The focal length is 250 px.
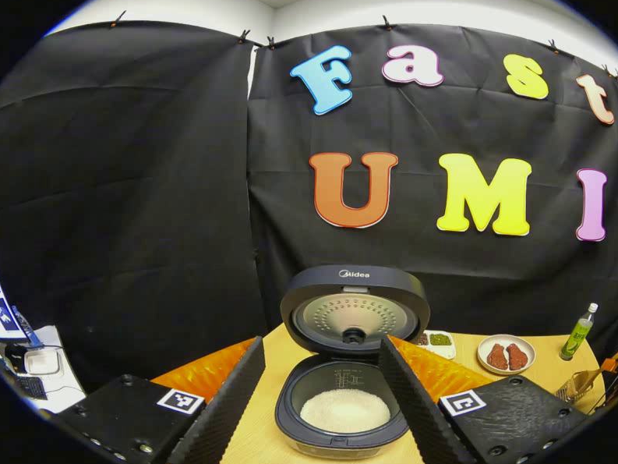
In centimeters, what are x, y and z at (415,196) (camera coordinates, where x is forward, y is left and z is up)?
(74.4, -34.4, 13.1)

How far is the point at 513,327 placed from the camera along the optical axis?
0.623 m

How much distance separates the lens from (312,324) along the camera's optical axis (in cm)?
38.7

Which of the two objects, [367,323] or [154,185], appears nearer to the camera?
[367,323]

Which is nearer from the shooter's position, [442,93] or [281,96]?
[442,93]

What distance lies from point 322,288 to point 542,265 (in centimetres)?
82.7

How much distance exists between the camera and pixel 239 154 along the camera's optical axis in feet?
2.965

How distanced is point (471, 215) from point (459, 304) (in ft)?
1.145

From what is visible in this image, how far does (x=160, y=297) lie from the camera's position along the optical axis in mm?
729

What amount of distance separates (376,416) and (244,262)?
2.593ft

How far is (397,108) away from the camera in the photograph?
0.725 meters

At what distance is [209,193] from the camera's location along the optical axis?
0.837m

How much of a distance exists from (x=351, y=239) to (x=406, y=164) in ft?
1.136

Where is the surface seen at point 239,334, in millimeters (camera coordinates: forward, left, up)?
(971, 311, -505)

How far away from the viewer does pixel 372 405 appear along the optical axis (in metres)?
0.343

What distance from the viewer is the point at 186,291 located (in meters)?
0.802

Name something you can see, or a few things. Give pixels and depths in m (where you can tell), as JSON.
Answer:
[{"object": "wire chopstick holder", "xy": [577, 386]}, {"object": "black rice cooker", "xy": [344, 411], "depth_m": 0.335}]

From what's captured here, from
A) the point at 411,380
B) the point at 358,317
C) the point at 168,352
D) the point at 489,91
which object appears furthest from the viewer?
the point at 168,352
